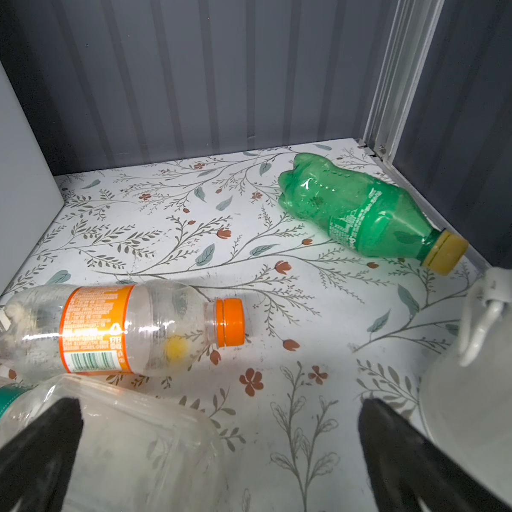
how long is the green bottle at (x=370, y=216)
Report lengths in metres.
Around 0.167 metres long.
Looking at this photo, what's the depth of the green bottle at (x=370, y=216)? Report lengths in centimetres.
The camera is 23.9 centimetres from the green bottle at (x=370, y=216).
